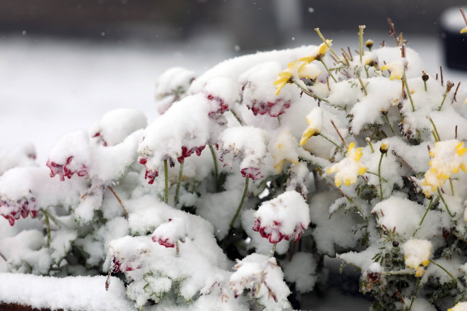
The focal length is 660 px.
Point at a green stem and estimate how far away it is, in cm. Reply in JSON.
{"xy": [241, 202], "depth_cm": 54.3}
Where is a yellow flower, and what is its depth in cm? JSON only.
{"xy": [295, 74], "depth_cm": 47.9}
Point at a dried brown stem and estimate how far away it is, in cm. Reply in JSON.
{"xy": [119, 201], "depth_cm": 53.5}
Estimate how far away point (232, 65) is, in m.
0.578
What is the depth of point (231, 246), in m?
0.588
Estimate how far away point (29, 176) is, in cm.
53.5
